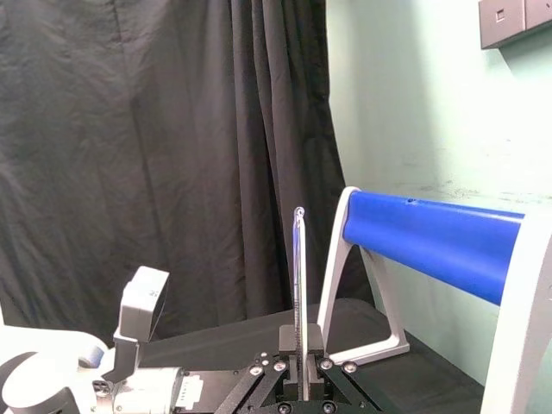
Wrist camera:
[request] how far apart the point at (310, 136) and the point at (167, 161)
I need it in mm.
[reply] Best guess: 511 mm.
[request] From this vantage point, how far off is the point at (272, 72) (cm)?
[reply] About 89.0 cm from the camera.
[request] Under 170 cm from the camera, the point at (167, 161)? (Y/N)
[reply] Y
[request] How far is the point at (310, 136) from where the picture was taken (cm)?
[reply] It's roughly 96.1 cm from the lens.
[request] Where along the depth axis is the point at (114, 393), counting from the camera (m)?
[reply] It's roughly 0.300 m from the lens.
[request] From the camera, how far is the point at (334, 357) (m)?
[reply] The point at (334, 357) sits about 0.525 m away.
